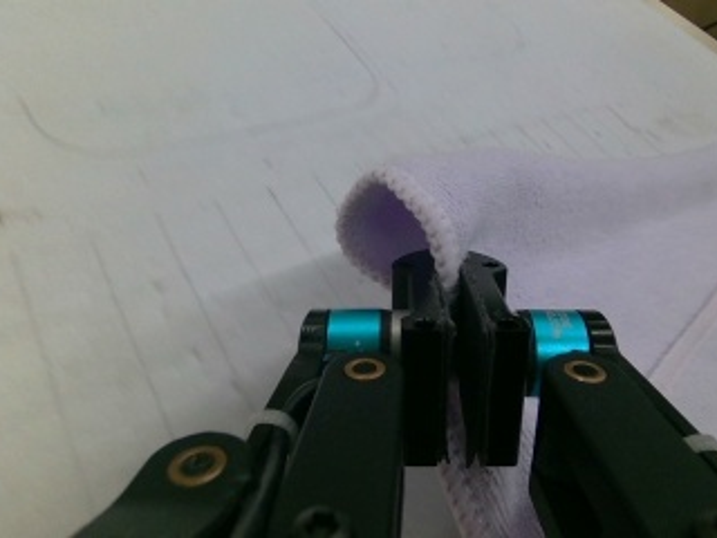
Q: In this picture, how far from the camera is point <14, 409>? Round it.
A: around 12 centimetres
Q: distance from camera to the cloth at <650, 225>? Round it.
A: around 21 centimetres
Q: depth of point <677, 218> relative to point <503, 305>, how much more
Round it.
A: around 14 centimetres
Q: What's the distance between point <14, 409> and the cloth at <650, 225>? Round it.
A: around 24 centimetres
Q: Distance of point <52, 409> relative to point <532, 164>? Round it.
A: around 16 centimetres
